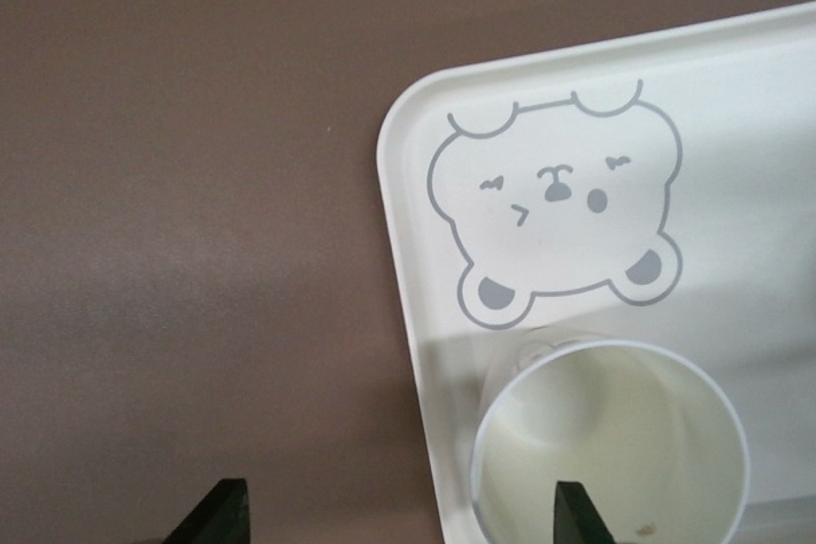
Relative to the gripper, the tray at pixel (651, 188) is on the right.
The up/down offset of the cup from the tool axis, in the gripper's frame, is 1.4 centimeters up.
With the gripper as reference, the cup sits to the right.
Looking down the gripper's axis, the fingertips are behind the cup by 5.7 centimeters.
